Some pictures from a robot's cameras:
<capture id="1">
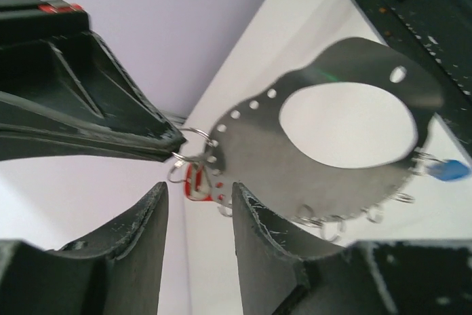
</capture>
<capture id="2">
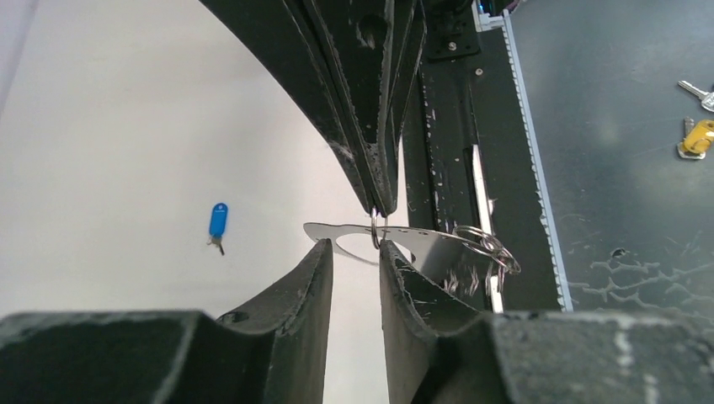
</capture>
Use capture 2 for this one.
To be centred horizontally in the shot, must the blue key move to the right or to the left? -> Right.
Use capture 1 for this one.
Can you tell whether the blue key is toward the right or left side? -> Right.
